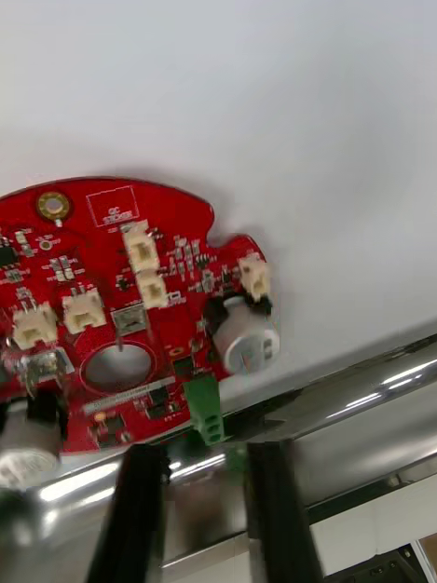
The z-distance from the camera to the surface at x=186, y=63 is 79mm.
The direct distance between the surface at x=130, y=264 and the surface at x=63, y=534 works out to 105mm.
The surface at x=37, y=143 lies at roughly 80mm from the camera.
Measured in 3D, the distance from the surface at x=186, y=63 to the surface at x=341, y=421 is 119mm.
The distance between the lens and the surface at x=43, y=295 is 83mm.
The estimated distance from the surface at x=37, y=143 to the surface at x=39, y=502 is 119mm.
